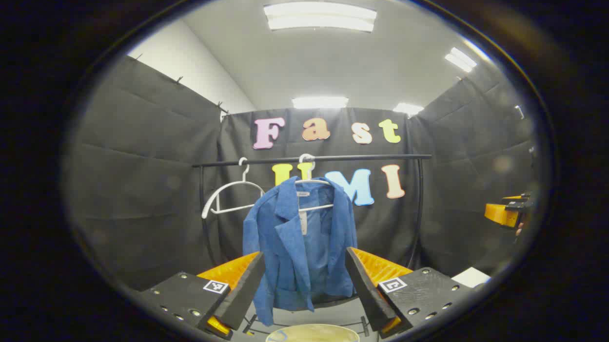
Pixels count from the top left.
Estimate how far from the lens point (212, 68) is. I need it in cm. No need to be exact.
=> 148 cm
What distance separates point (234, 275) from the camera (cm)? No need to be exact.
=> 9 cm
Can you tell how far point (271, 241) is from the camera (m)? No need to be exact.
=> 0.39 m
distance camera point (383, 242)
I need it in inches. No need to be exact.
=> 36 in
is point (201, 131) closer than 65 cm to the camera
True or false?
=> false
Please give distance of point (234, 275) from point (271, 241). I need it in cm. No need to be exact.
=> 33 cm
